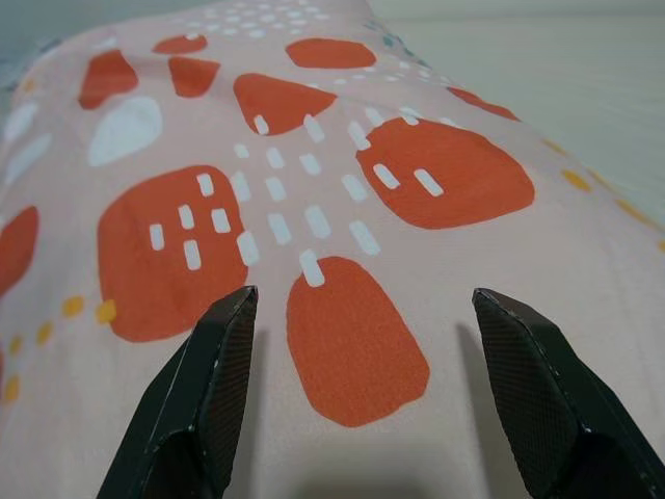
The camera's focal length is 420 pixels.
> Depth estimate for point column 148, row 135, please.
about 23.2 centimetres
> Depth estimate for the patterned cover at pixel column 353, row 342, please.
about 13.5 centimetres
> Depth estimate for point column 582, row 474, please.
about 6.9 centimetres
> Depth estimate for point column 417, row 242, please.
about 15.7 centimetres
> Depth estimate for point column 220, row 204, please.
about 18.6 centimetres
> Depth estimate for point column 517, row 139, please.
about 20.0 centimetres
